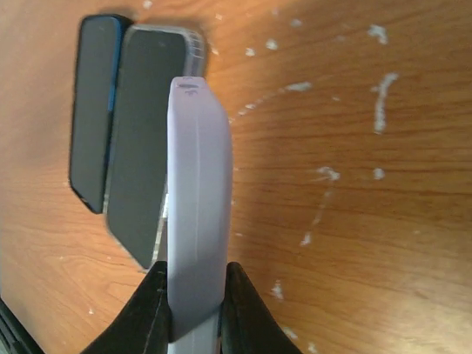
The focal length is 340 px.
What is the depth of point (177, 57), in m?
0.184
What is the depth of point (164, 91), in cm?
19.5
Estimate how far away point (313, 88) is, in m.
0.136
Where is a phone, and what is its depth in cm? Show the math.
Pixel: (157, 53)
Edges: (135, 260), (167, 27)
Size in the image = √((167 − 135)² + (260 − 27)²) = 235 px
Real size ≈ 14.7 cm
Distance from the camera = focal length × real size ÷ size in the image = 340 × 14.7 ÷ 235 = 21.3 cm
